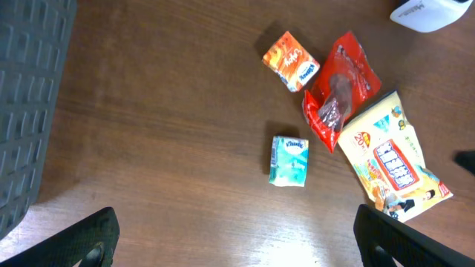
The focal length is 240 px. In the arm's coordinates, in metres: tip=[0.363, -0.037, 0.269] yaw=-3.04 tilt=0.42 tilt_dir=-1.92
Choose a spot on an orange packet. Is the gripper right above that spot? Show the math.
Orange packet: pixel (287, 58)
Where the gripper would land: (202, 141)
Gap right in the picture ≈ 0.120 m
Gap up in the picture ≈ 0.122 m
Picture right, in the arm's axes = (cos(yaw), sin(yaw)) = (cos(-3.04), sin(-3.04)) = (-0.995, -0.101)
Picture up, in the arm's axes = (-sin(yaw), cos(yaw)) = (0.101, -0.995)
Move = gap right × picture right + gap up × picture up = 0.120 × (-0.995, -0.101) + 0.122 × (0.101, -0.995) = (-0.107, -0.134) m
Target = tip + move = (0.363, -0.037) + (-0.107, -0.134) = (0.256, -0.171) m
Length of the move = √((-0.107)² + (-0.134)²) = 0.171 m
Lined up (within 0.02 m)? 0.171 ≥ 0.02, so no
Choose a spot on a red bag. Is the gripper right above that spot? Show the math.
Red bag: pixel (346, 84)
Where the gripper would land: (202, 141)
Gap right in the picture ≈ 0.216 m
Gap up in the picture ≈ 0.088 m
Picture right, in the arm's axes = (cos(yaw), sin(yaw)) = (cos(-3.04), sin(-3.04)) = (-0.995, -0.101)
Picture up, in the arm's axes = (-sin(yaw), cos(yaw)) = (0.101, -0.995)
Move = gap right × picture right + gap up × picture up = 0.216 × (-0.995, -0.101) + 0.088 × (0.101, -0.995) = (-0.206, -0.109) m
Target = tip + move = (0.363, -0.037) + (-0.206, -0.109) = (0.157, -0.146) m
Length of the move = √((-0.206)² + (-0.109)²) = 0.233 m
Lined up (within 0.02 m)? 0.233 ≥ 0.02, so no
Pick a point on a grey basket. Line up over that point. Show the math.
Grey basket: pixel (37, 21)
Where the gripper would land: (202, 141)
Gap right in the picture ≈ -0.167 m
Gap up in the picture ≈ 0.131 m
Picture right, in the arm's axes = (cos(yaw), sin(yaw)) = (cos(-3.04), sin(-3.04)) = (-0.995, -0.101)
Picture up, in the arm's axes = (-sin(yaw), cos(yaw)) = (0.101, -0.995)
Move = gap right × picture right + gap up × picture up = -0.167 × (-0.995, -0.101) + 0.131 × (0.101, -0.995) = (0.179, -0.113) m
Target = tip + move = (0.363, -0.037) + (0.179, -0.113) = (0.542, -0.150) m
Length of the move = √(0.179² + (-0.113)²) = 0.212 m
Already lined up (within 0.02 m)? 0.212 ≥ 0.02, so no
